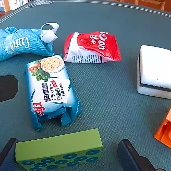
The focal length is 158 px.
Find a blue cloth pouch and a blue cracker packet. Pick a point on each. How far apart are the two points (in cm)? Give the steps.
Blue cloth pouch: at (16, 45), depth ≈ 19.2 cm
Blue cracker packet: at (51, 89), depth ≈ 14.4 cm
Offset across the image ≈ 8.1 cm
Depth offset = 19.2 − 14.4 = 4.8 cm
Distance = √(offset across the image² + depth offset²) = √(8.1² + 4.8²) = 9.4 cm
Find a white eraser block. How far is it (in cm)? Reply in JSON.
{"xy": [157, 70], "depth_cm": 13.6}
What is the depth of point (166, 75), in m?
0.132
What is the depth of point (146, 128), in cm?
13.0
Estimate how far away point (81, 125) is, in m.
0.142
